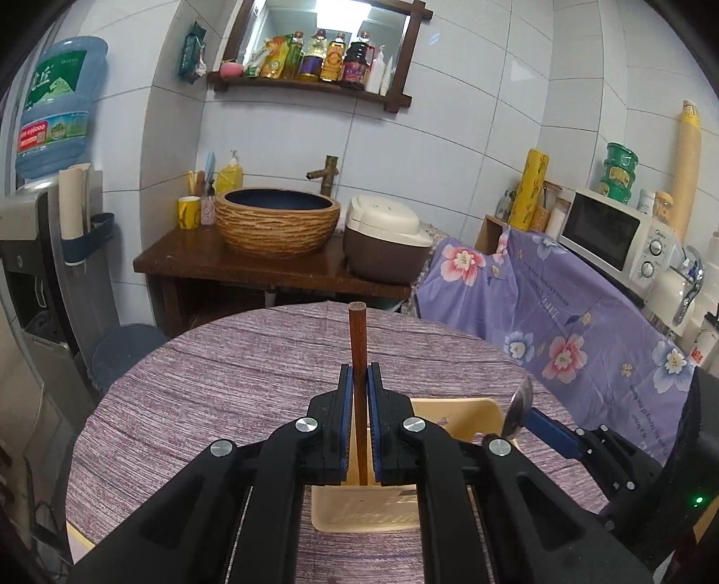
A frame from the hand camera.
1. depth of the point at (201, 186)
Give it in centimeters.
84.1 centimeters
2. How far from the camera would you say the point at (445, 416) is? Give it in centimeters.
20.2 centimeters
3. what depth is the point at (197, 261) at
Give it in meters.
0.623 meters
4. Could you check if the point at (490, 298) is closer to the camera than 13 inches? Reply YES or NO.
NO
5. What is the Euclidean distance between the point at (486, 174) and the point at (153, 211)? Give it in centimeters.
130.6 centimeters
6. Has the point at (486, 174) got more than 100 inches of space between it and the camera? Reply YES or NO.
NO
